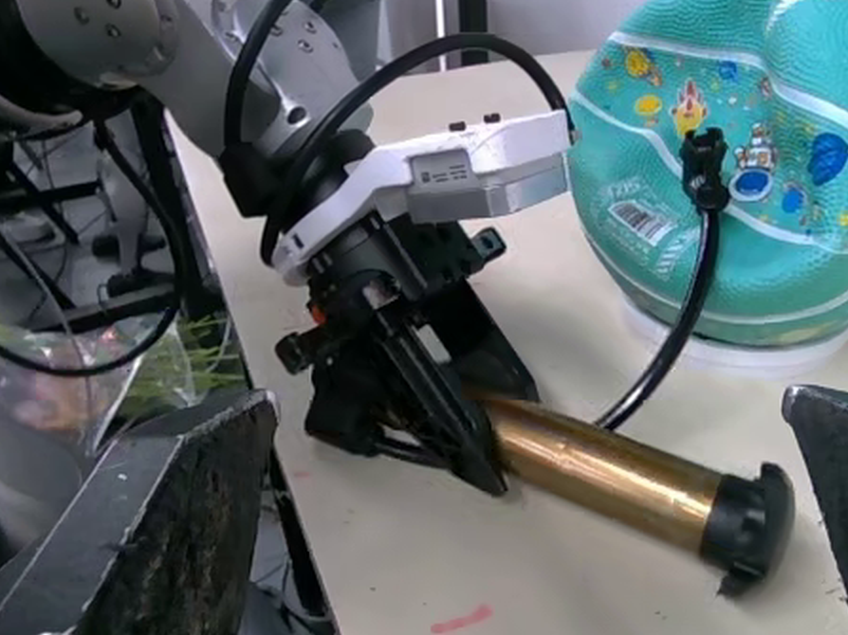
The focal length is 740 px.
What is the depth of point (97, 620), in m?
0.058
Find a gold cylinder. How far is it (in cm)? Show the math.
Position in the image: (589, 465)
Edge pixels: (494, 431), (709, 513)
Size in the image = sqrt((709 - 494)^2 + (513 - 431)^2) = 230 px
Actual size ≈ 8.1 cm
Distance from the camera = focal length * actual size / size in the image = 740 * 8.1 / 230 = 26.1 cm
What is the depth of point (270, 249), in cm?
26.9
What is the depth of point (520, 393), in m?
0.308
